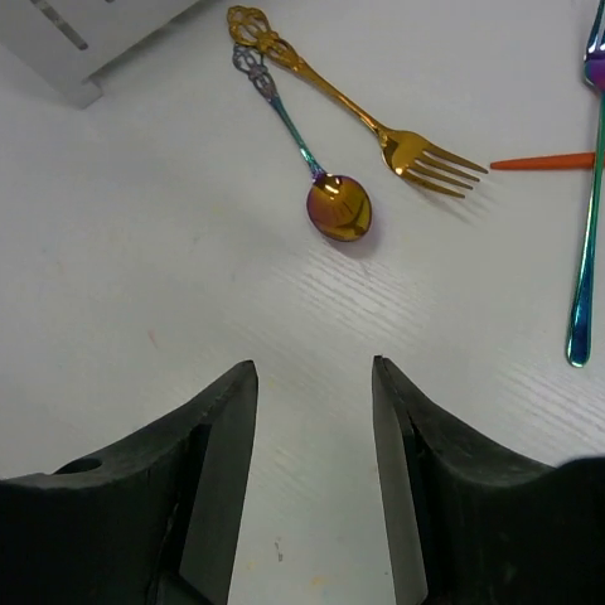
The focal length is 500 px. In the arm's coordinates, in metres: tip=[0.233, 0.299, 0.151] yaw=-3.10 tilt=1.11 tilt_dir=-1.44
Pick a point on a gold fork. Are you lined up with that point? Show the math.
Gold fork: pixel (417, 160)
Spot straight below the gripper: (366, 393)
Gap right in the picture: about 0.033 m
Gap up in the picture: about 0.130 m
Picture right, in the arm's axes = (cos(yaw), sin(yaw)) = (cos(-3.10), sin(-3.10)) = (-0.999, -0.042)
Picture up, in the arm's axes = (-sin(yaw), cos(yaw)) = (0.042, -0.999)
Move = gap right * picture right + gap up * picture up = 0.033 * (-0.999, -0.042) + 0.130 * (0.042, -0.999) = (-0.028, -0.131) m
Target = tip + move = (0.233, 0.299) + (-0.028, -0.131) = (0.205, 0.168) m
Distance to move = sqrt((-0.028)^2 + (-0.131)^2) = 0.134 m
Lined up (within 0.02 m)? 0.134 >= 0.02, so no
